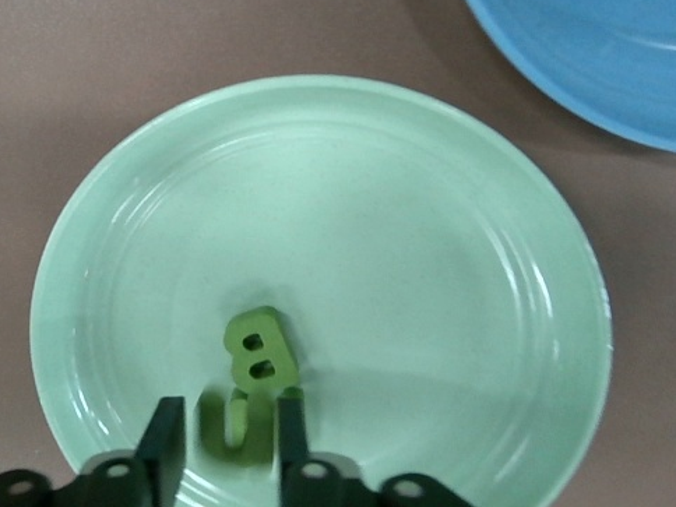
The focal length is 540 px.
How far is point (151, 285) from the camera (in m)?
0.205
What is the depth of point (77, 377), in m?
0.206
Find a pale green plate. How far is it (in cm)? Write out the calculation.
Pixel: (428, 267)
Opposite edges: (34, 362), (598, 271)
Size in pixels = √((598 - 34)² + (362 - 271)²) = 571 px
Actual size ≈ 19.2 cm
Distance = focal length × actual size / size in pixels = 540 × 19.2 / 571 = 18.2 cm
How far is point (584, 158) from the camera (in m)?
0.184
